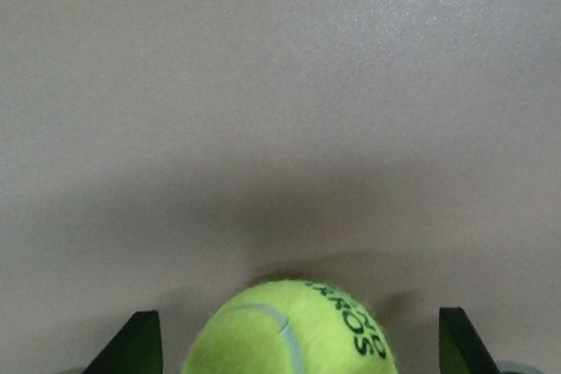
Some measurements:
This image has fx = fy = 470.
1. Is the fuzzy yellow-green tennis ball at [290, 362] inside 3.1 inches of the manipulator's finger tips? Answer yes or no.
Yes.
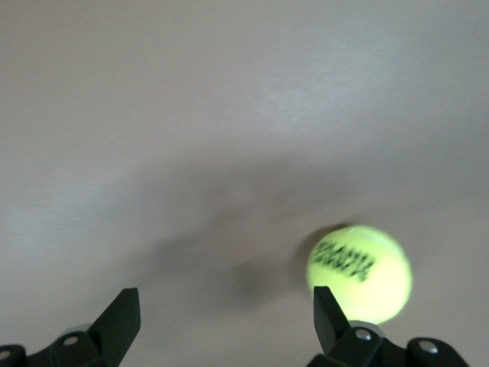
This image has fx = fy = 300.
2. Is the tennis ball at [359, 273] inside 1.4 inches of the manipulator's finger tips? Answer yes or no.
No.
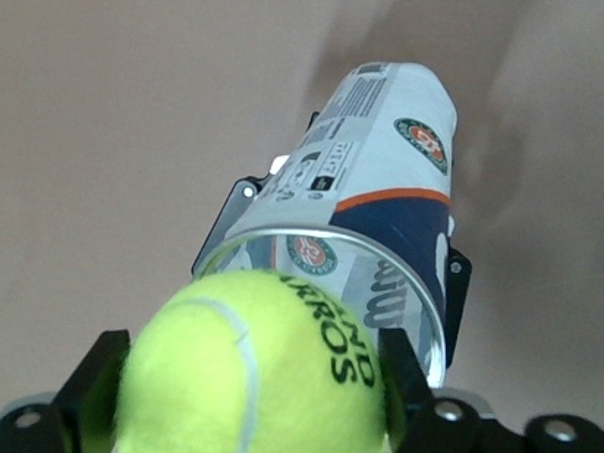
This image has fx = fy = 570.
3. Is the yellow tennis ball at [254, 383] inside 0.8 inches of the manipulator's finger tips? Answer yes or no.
No.
